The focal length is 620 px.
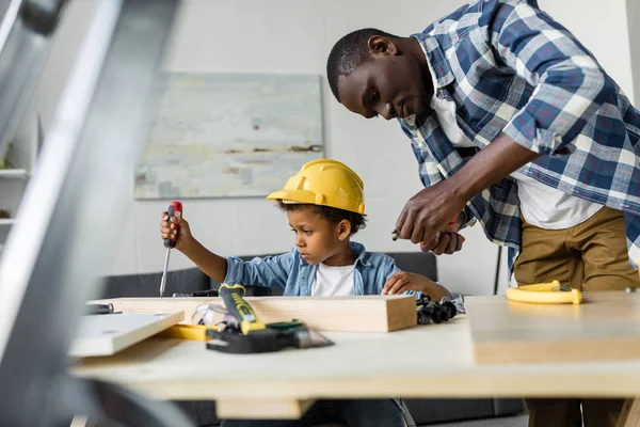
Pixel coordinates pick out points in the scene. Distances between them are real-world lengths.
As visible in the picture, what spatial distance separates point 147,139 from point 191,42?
328 cm

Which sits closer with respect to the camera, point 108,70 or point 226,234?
point 108,70

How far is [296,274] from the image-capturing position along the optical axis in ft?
5.94

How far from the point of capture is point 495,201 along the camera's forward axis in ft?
4.73

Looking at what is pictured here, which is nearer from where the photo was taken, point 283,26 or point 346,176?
point 346,176

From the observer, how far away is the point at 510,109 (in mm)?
1254

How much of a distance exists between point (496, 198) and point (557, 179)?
0.22 meters

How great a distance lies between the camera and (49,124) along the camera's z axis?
0.30 metres

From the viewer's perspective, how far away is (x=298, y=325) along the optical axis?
68 cm

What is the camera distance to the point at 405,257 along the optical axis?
2.96 m

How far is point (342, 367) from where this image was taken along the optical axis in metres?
0.51

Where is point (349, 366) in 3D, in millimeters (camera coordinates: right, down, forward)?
(24, 128, 516)

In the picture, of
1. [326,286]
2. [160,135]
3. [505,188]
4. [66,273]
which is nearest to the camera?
[66,273]

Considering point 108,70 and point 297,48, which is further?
point 297,48

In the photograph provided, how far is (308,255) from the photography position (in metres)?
1.73

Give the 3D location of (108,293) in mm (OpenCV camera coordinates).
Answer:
(-949, 356, 2771)

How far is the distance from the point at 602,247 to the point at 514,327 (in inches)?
31.8

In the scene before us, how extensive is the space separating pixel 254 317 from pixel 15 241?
0.40 meters

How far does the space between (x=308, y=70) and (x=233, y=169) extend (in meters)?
0.72

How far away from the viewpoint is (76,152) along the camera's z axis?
296mm

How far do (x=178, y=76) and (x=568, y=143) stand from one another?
2757mm

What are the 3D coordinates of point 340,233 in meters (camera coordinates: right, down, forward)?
(0.06, 0.06, 1.81)

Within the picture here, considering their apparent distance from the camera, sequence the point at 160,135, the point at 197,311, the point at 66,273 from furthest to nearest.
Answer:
the point at 160,135
the point at 197,311
the point at 66,273
